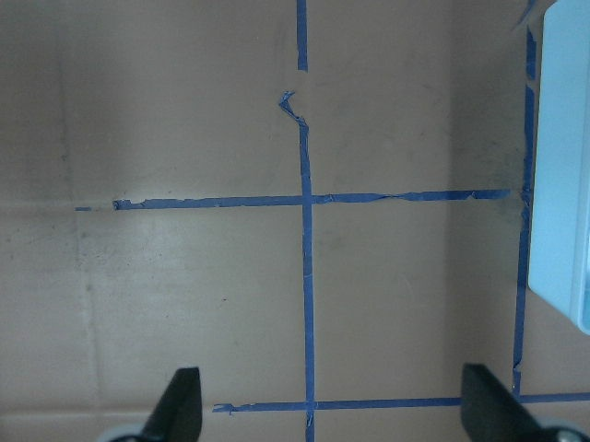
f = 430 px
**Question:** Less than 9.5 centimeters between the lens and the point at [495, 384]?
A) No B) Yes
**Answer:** A

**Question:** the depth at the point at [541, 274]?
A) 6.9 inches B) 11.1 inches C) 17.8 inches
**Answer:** C

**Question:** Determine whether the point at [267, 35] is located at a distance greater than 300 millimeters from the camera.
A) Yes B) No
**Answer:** A

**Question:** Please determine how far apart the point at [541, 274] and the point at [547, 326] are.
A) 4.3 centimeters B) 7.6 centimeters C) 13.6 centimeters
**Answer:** B

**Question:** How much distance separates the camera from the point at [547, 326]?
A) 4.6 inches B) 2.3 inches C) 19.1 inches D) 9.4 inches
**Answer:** C

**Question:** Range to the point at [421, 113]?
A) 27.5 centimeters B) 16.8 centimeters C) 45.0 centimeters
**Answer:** C

